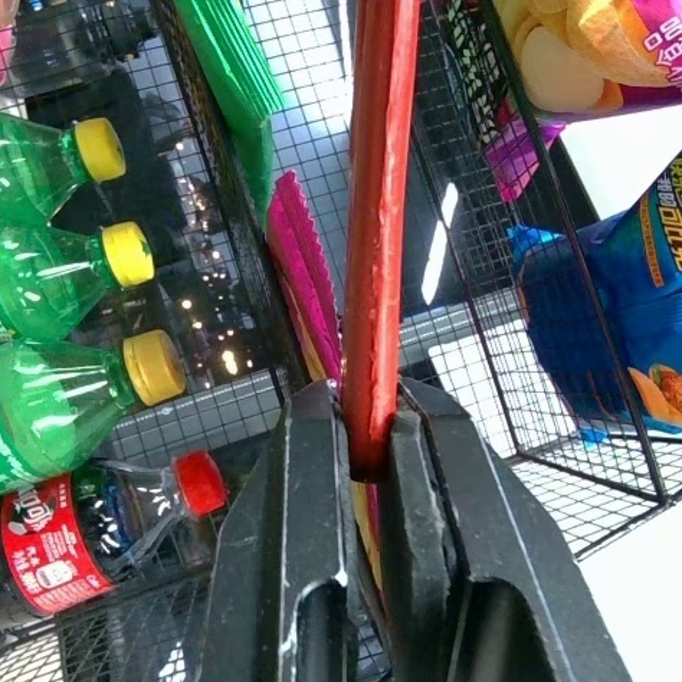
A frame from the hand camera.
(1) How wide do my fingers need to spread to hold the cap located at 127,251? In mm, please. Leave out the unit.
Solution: 21
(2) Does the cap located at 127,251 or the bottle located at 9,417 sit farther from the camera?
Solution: cap
